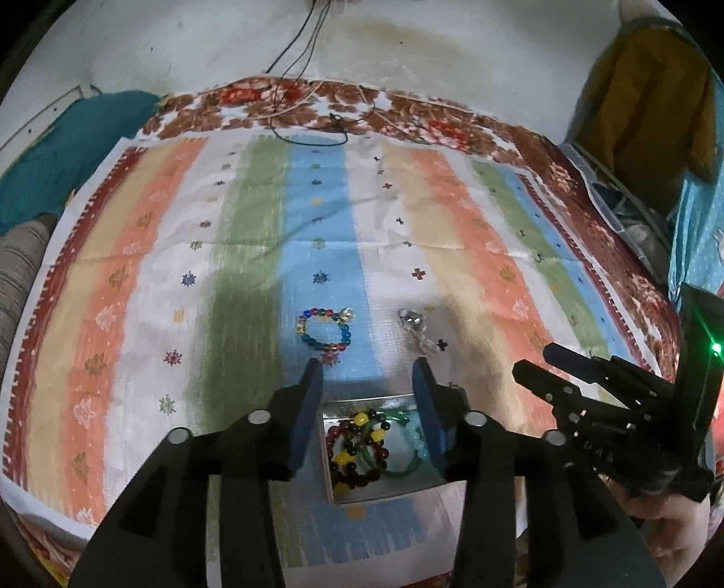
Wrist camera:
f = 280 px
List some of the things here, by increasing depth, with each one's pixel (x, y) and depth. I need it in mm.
- colorful beaded bracelet: [343, 466]; 230 mm
- colorful beaded bracelet: [367, 431]; 249 mm
- green bangle: [414, 464]; 253 mm
- colorful beaded bracelet: [346, 315]; 346 mm

